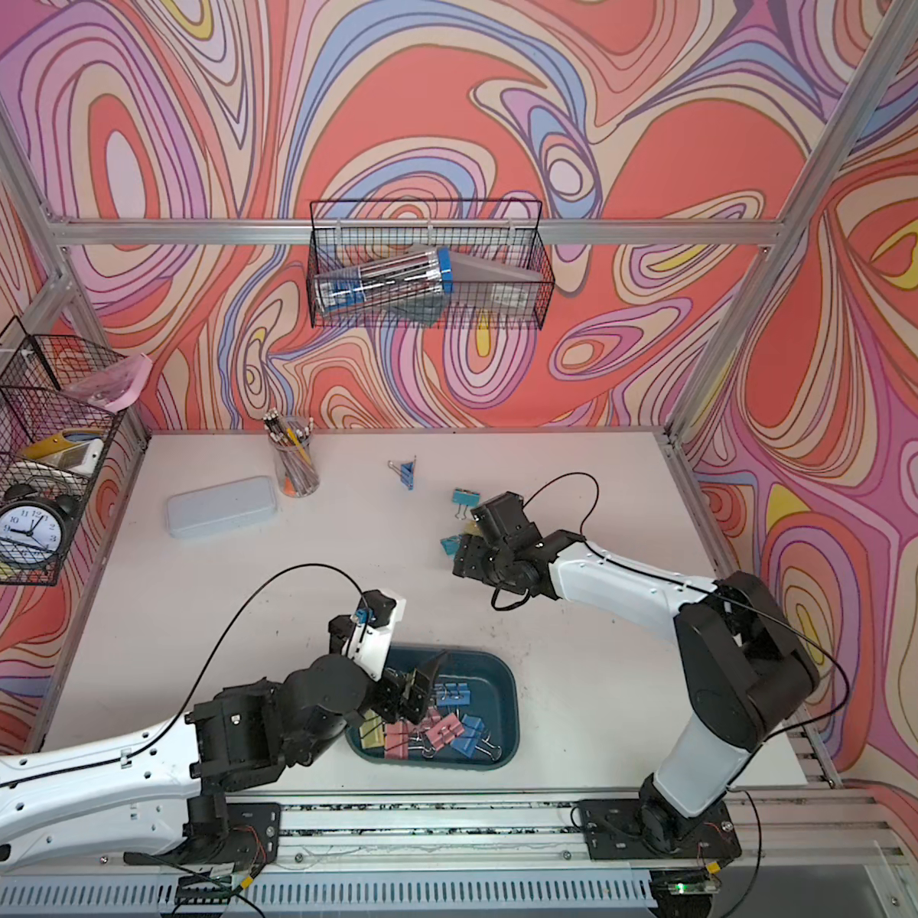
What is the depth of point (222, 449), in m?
1.259
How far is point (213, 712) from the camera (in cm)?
52.3
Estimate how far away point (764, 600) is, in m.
0.500
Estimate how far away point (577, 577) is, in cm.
62.7
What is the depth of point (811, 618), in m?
0.882
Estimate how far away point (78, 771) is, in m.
0.466
